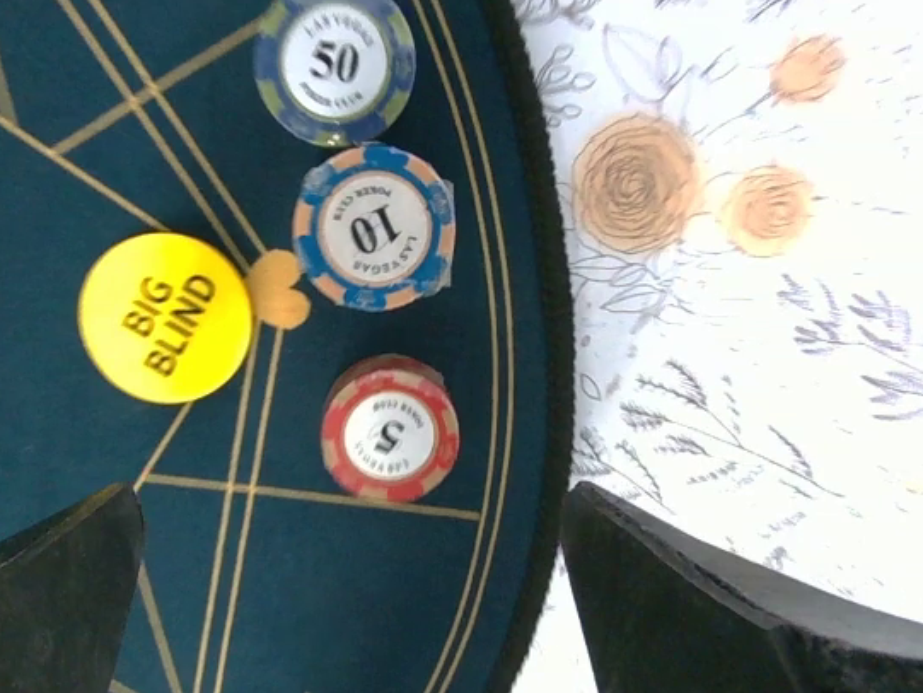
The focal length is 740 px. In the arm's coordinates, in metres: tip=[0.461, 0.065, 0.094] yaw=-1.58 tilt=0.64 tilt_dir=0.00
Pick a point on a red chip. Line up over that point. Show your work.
Red chip: pixel (389, 424)
Spot straight below the gripper: (354, 419)
Error right in the picture ≈ 0.010 m
Error up in the picture ≈ -0.002 m
Picture right, in the arm's axes = (cos(yaw), sin(yaw)) = (cos(-1.58), sin(-1.58)) = (-0.009, -1.000)
Picture up, in the arm's axes = (-sin(yaw), cos(yaw)) = (1.000, -0.009)
Move = error right × picture right + error up × picture up = 0.010 × (-0.009, -1.000) + (-0.002) × (1.000, -0.009) = (-0.002, -0.010) m
Target = tip + move = (0.461, 0.065) + (-0.002, -0.010) = (0.459, 0.055) m
Length of the move = √((-0.002)² + (-0.010)²) = 0.010 m
Lined up before the move (within 0.02 m)? 0.010 < 0.02, so yes
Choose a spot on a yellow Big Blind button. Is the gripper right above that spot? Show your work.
Yellow Big Blind button: pixel (168, 321)
Spot straight below the gripper: (354, 419)
Error right in the picture ≈ -0.054 m
Error up in the picture ≈ 0.028 m
Picture right, in the arm's axes = (cos(yaw), sin(yaw)) = (cos(-1.58), sin(-1.58)) = (-0.009, -1.000)
Picture up, in the arm's axes = (-sin(yaw), cos(yaw)) = (1.000, -0.009)
Move = error right × picture right + error up × picture up = -0.054 × (-0.009, -1.000) + 0.028 × (1.000, -0.009) = (0.028, 0.054) m
Target = tip + move = (0.461, 0.065) + (0.028, 0.054) = (0.489, 0.119) m
Length of the move = √(0.028² + 0.054²) = 0.061 m
Lined up (within 0.02 m)? 0.061 ≥ 0.02, so no
